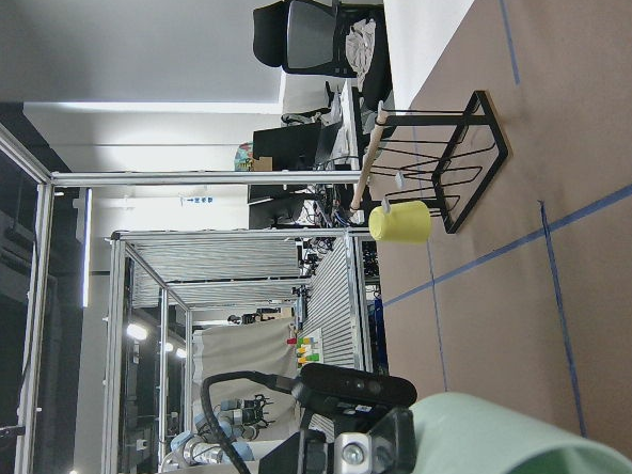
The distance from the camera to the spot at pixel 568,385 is 59.0 cm.
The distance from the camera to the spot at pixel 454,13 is 110.0 cm.
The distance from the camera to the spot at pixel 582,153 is 55.1 cm.
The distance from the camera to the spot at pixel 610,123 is 50.7 cm.
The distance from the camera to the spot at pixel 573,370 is 57.8 cm.
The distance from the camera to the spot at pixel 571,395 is 58.4 cm.
